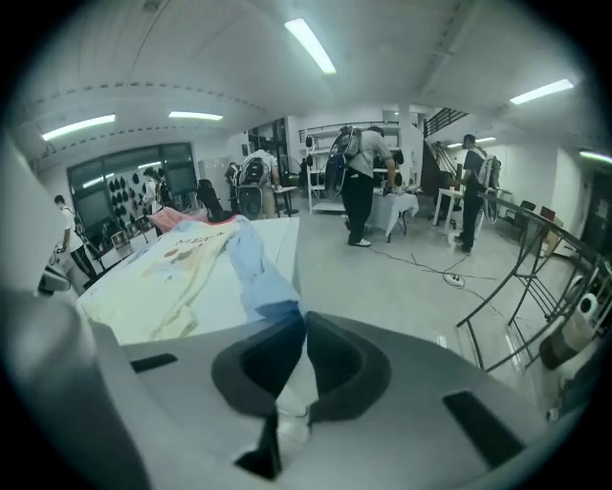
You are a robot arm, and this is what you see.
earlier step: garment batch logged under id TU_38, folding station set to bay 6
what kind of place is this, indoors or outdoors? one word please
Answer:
indoors
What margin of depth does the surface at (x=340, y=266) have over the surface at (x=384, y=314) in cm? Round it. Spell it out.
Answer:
Fifty-eight centimetres
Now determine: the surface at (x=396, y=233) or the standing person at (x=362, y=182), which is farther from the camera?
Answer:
The surface at (x=396, y=233)
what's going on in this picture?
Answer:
a fisheye view from a gripper shows a bright workshop-like room where several people, some with backpacks, stand around tables, with clothes spread on a white table nearby.
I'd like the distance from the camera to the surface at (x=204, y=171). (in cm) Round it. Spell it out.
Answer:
Three hundred thirty-six centimetres
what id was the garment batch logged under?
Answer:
the garment batch was logged under TU_38.
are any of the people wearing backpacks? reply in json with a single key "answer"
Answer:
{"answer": "yes"}
